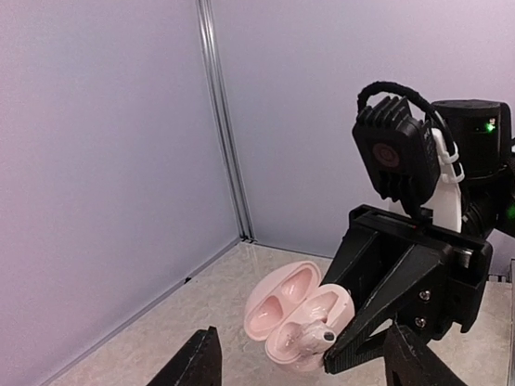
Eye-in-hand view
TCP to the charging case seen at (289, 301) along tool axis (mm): 46
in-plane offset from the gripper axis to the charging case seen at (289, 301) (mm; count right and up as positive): [-5, -29]
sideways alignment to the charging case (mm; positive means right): -5
